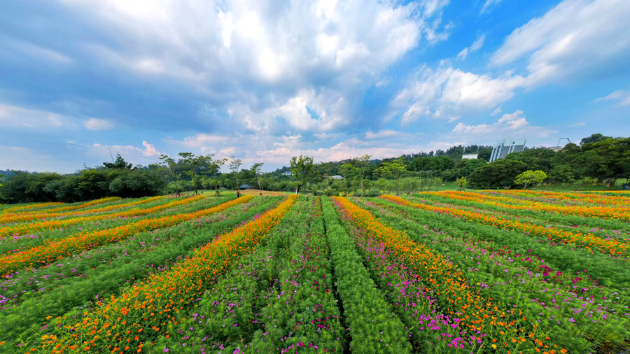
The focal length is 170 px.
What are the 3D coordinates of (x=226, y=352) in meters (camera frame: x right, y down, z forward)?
(-1.84, 3.64, 3.61)

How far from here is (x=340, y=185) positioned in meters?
48.3

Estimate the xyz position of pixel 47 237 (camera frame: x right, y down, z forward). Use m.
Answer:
(-14.65, 3.32, 9.52)

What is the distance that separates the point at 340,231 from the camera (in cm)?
998

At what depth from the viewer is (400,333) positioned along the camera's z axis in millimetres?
3844

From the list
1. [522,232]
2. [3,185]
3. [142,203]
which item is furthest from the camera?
[3,185]

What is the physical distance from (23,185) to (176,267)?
47939 millimetres

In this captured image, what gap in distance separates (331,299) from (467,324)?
10.6 feet

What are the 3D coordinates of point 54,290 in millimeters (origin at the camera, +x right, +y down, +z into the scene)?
(-7640, 3333, 5082)

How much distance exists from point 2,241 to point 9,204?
111ft

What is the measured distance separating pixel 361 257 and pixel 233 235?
261 inches

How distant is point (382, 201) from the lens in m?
22.0

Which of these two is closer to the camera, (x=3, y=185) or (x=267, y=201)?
(x=267, y=201)

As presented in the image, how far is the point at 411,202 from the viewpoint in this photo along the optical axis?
20.7 m

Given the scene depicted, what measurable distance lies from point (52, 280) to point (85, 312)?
363cm

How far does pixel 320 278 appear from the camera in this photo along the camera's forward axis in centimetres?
586

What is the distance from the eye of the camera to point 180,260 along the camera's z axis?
7594mm

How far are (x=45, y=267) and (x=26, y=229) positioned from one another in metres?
8.86

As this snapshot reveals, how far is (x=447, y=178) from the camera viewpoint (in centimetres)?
6988

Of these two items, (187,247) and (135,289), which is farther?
(187,247)

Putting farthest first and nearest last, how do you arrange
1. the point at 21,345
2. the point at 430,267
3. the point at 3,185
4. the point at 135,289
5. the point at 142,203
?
the point at 3,185
the point at 142,203
the point at 430,267
the point at 135,289
the point at 21,345

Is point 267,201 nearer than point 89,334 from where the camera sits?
No

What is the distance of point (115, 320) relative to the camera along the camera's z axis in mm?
3979
